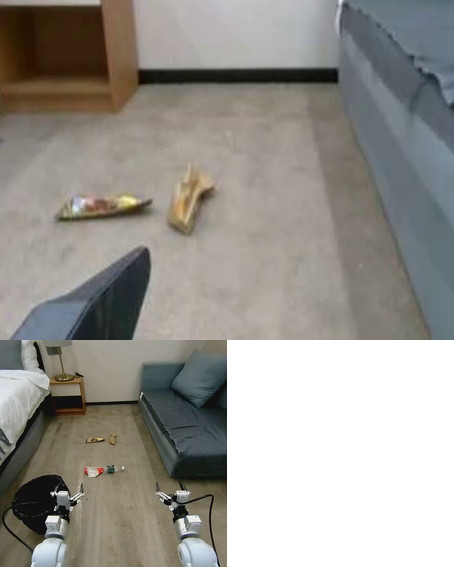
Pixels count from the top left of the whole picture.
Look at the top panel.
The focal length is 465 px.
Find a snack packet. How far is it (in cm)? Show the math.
Location: (102, 207)
Opposite edges: (60, 209), (151, 201)
Apparent size = sqrt((151 - 60)^2 + (209 - 201)^2) = 91 px
Physical size: about 20.0 cm
Depth = focal length * physical size / apparent size = 465 * 20.0 / 91 = 102.2 cm
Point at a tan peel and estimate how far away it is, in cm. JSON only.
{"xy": [189, 197], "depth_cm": 101.2}
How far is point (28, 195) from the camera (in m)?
1.11
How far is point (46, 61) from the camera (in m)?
1.80
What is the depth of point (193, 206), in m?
1.00
